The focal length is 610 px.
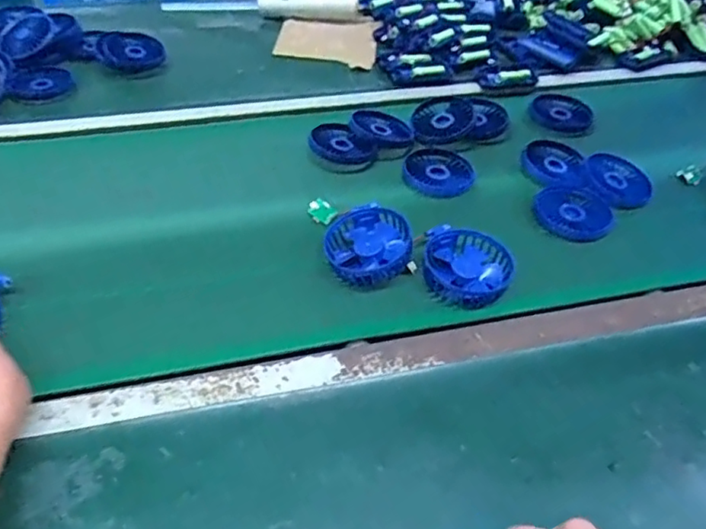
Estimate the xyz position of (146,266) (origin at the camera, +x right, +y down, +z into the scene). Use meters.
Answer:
(-0.239, 0.003, 0.692)

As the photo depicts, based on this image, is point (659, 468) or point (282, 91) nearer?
point (659, 468)

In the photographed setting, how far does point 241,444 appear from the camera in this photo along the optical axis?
47.7cm

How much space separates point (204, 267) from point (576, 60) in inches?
26.67

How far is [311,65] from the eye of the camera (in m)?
0.928

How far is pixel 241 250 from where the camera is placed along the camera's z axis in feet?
2.307

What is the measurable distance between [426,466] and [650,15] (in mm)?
885

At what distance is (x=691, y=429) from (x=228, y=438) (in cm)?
39.3

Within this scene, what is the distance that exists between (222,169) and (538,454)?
0.479 metres

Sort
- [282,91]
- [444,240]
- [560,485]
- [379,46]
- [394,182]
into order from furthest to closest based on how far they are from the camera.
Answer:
1. [379,46]
2. [282,91]
3. [394,182]
4. [444,240]
5. [560,485]

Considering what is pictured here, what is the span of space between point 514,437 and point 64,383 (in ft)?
1.447

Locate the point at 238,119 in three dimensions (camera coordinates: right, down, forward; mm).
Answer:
(-149, -189, 788)

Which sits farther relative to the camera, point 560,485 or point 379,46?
point 379,46

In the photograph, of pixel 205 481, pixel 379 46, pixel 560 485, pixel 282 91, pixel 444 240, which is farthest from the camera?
pixel 379 46

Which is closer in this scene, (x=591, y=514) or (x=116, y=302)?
(x=591, y=514)

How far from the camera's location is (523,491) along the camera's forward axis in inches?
19.38

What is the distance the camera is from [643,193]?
768mm

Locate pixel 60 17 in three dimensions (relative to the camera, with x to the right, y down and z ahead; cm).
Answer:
(-42.8, -36.3, 86.7)

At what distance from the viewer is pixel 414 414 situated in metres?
0.520

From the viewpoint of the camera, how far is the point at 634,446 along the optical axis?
52.7cm

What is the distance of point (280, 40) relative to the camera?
95.9 centimetres

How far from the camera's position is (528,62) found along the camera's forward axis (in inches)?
37.76

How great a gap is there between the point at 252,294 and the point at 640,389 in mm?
396
